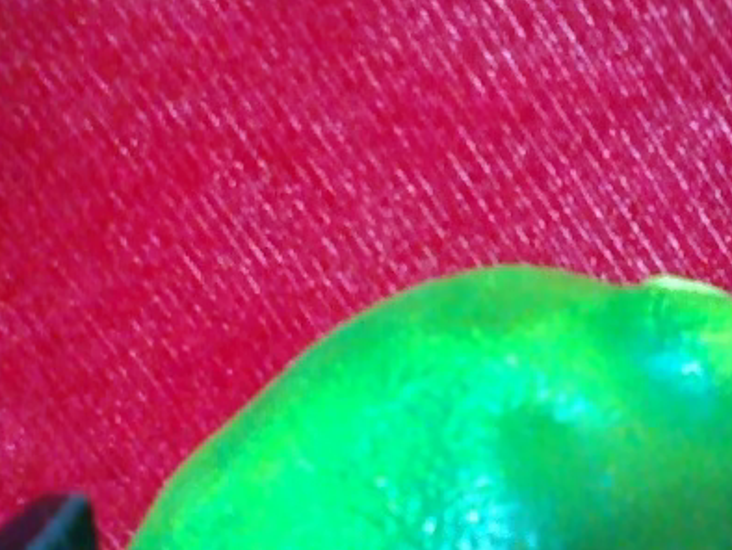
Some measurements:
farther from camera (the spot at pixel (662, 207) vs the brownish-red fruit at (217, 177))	no brownish-red fruit in this image
fruit visible	yes
